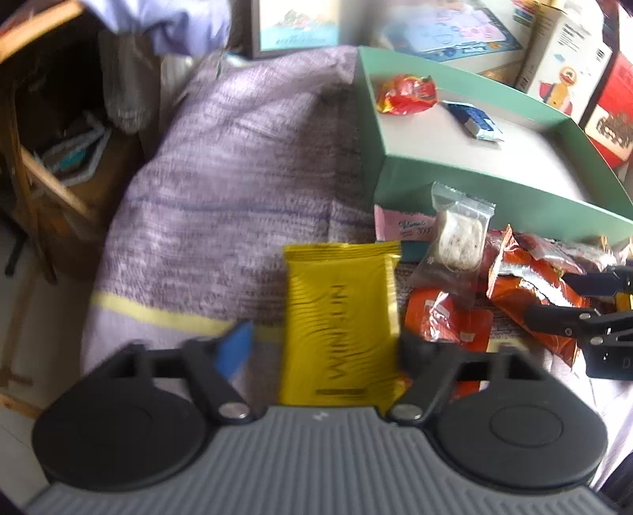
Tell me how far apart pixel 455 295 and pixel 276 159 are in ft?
0.587

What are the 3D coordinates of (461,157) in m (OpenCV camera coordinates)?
(0.149, -0.103, 0.273)

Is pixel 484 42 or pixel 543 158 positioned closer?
pixel 543 158

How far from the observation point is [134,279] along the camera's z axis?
168 millimetres

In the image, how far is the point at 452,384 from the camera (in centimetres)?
7.4

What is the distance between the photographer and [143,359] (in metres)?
0.078

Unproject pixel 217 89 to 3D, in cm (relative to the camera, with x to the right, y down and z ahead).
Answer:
(-11.5, -18.6, 28.1)

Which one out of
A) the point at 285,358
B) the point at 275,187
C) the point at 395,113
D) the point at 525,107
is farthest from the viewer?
the point at 525,107

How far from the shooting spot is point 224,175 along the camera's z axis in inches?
8.91

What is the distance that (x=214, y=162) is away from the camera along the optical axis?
22.7 centimetres

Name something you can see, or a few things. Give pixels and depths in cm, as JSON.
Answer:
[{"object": "pale round cake", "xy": [459, 238], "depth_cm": 17.9}]

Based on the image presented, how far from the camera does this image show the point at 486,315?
17.1cm

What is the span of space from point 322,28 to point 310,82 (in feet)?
0.539

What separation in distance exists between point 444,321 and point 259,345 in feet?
0.373

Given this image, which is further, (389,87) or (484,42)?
(484,42)

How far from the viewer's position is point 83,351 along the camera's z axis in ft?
0.443

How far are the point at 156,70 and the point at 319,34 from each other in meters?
0.299

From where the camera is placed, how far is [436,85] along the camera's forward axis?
1.096ft
